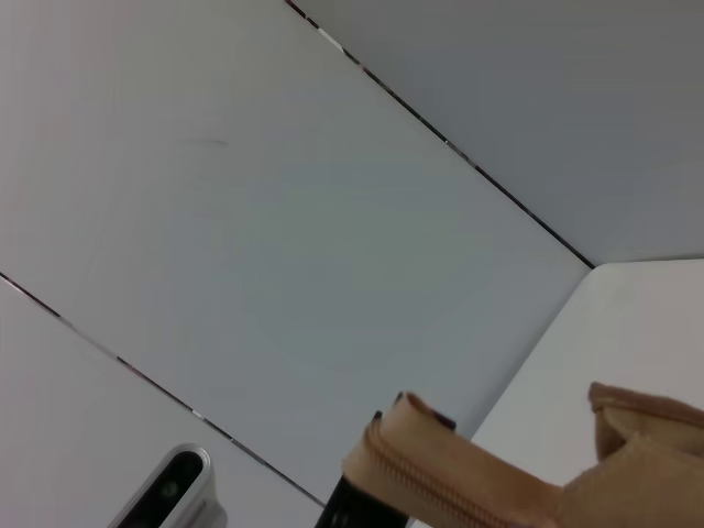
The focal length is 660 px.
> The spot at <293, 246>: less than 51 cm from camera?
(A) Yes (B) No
B
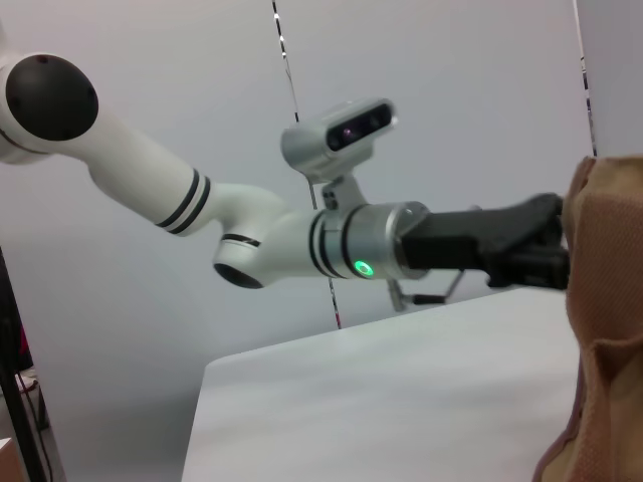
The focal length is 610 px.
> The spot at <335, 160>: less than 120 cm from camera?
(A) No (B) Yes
B
